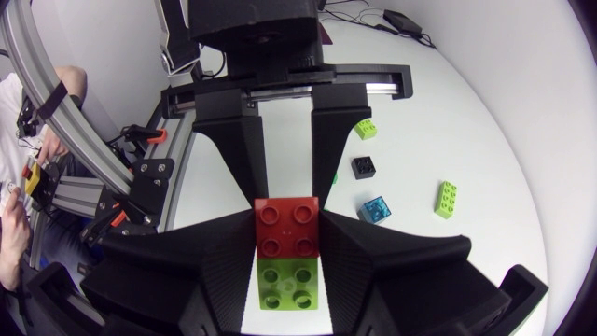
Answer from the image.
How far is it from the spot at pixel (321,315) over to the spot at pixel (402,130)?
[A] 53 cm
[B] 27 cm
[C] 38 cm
[C]

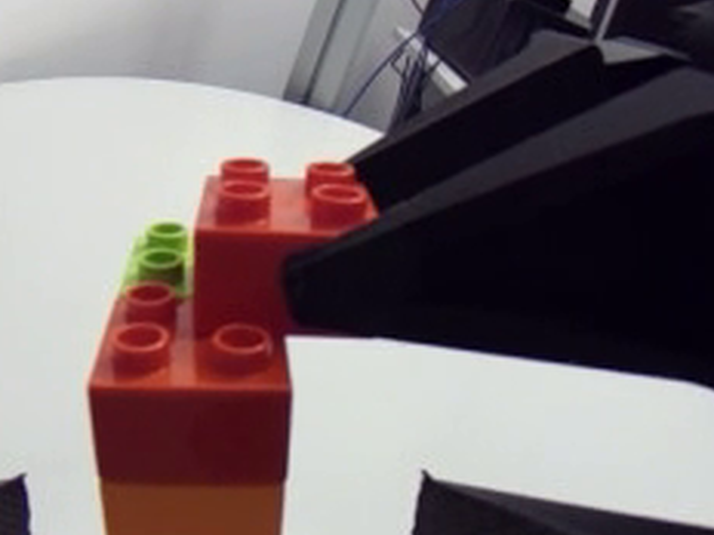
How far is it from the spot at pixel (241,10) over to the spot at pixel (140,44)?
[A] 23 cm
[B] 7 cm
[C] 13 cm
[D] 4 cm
[A]

